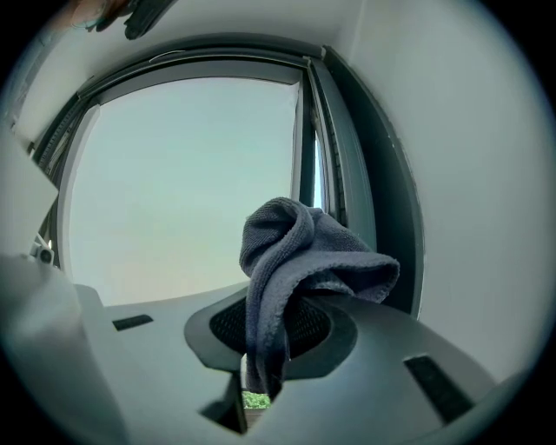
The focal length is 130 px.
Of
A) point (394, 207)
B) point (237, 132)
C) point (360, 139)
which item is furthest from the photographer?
point (237, 132)

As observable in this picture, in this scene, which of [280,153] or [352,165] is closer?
[352,165]

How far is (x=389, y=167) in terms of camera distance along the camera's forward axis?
95mm

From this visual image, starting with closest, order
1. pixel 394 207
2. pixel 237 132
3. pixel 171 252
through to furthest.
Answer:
pixel 394 207 < pixel 171 252 < pixel 237 132

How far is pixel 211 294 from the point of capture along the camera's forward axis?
21.0 centimetres

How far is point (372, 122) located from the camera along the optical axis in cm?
10.8

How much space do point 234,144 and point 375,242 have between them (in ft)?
0.948

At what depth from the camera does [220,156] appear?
23.9cm

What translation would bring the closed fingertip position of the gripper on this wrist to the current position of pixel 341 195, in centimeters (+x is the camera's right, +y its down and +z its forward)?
(6.5, -7.5, 0.6)

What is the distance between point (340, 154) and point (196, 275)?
0.293m

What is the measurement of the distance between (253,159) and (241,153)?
0.090 feet

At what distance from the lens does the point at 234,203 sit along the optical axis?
9.36 inches

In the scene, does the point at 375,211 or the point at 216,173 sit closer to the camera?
the point at 375,211

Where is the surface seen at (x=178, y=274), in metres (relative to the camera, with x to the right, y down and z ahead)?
(-0.196, 0.107, 0.211)

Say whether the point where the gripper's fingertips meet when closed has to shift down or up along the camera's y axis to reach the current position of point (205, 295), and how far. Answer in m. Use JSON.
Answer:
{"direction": "down", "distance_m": 0.089}

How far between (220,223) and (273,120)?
0.843 ft

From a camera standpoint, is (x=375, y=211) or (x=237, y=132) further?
(x=237, y=132)

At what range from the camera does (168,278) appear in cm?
20.7

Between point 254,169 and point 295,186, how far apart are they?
9.2 centimetres

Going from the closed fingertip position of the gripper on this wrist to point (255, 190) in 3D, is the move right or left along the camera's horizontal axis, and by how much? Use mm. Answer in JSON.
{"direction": "left", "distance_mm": 36}

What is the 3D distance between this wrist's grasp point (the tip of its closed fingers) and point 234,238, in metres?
0.146

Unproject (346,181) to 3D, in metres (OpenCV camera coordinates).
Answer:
(0.060, -0.034, 0.106)

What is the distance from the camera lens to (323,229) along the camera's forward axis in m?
0.080

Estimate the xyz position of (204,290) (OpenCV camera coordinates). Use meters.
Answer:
(-0.141, 0.136, 0.215)

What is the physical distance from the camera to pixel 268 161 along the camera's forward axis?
0.830 ft

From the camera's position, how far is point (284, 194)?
25.0 centimetres

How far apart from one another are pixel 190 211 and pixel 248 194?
0.387 feet
